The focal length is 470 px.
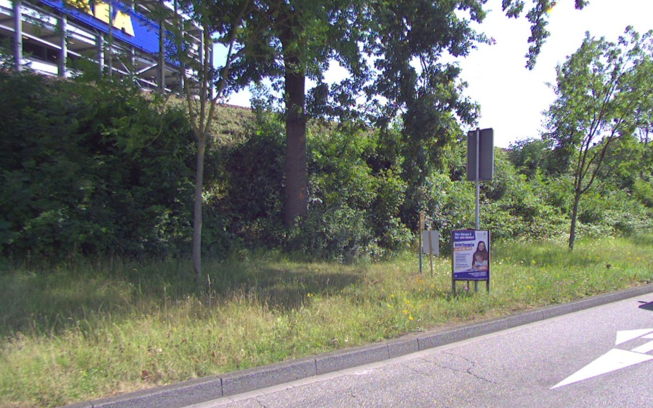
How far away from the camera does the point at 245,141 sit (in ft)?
61.0

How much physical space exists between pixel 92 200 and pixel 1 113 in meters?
3.10

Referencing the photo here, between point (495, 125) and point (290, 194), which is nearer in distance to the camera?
point (495, 125)

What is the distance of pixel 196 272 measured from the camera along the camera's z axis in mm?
8624

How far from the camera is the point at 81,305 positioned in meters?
6.66

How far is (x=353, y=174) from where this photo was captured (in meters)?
16.3

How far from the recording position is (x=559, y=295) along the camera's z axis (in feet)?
26.9

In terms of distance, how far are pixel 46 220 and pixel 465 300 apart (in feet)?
24.3

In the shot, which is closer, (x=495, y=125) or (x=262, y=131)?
(x=495, y=125)

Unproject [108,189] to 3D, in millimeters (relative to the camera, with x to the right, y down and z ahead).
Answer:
(-5191, -329, 11684)

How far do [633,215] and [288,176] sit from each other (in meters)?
21.6

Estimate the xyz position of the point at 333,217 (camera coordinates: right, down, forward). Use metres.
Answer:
(0.23, 0.38, 13.72)

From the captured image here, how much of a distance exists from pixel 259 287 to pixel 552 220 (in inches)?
614

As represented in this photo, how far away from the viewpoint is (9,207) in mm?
8694

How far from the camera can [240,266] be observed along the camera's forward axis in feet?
32.4

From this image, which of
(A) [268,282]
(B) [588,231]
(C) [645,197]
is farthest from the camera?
(C) [645,197]

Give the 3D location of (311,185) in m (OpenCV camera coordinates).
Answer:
(-0.45, -0.56, 15.18)

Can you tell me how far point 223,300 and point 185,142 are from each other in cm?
986

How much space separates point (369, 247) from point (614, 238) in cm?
1295

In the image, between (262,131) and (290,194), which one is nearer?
(290,194)

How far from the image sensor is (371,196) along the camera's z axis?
16800 mm

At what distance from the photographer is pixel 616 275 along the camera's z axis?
946 cm

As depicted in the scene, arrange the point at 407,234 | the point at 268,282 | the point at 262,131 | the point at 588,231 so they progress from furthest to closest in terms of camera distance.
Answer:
1. the point at 588,231
2. the point at 262,131
3. the point at 407,234
4. the point at 268,282
